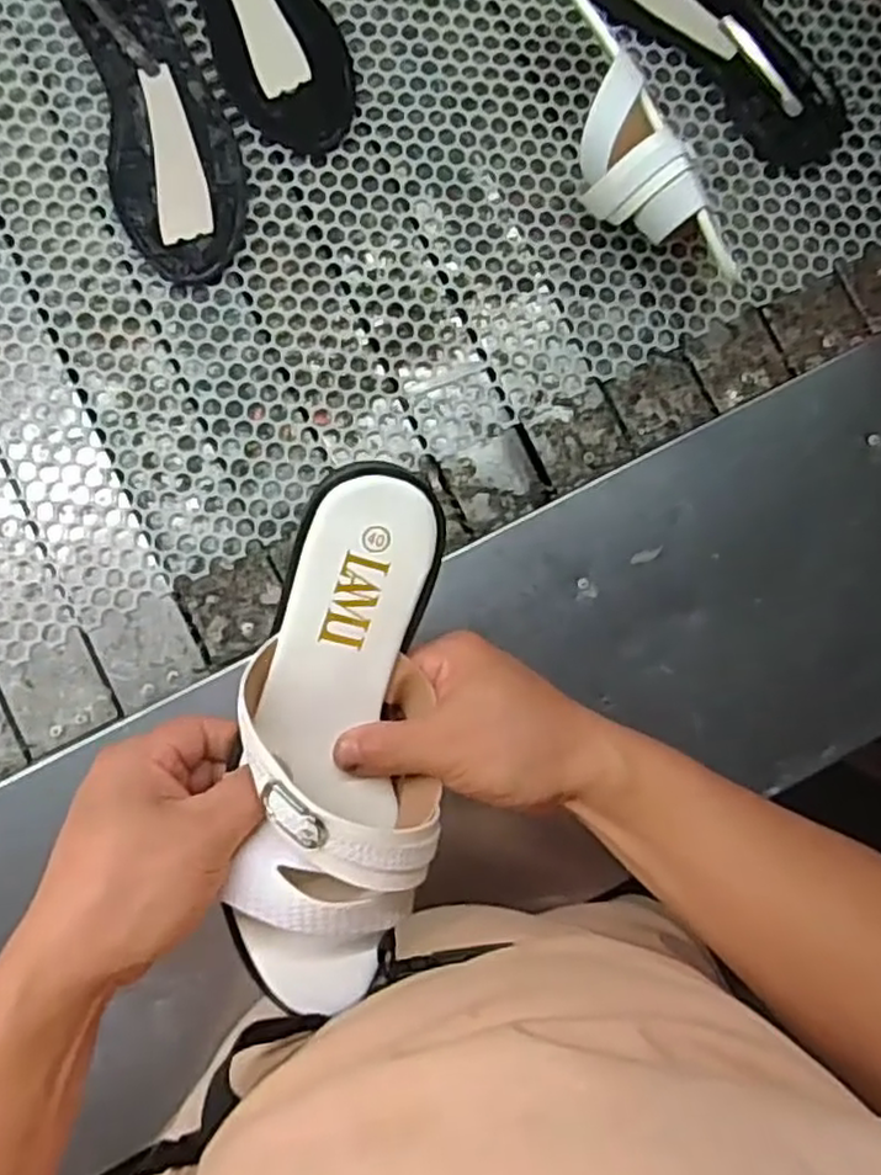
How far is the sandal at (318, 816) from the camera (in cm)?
35.2
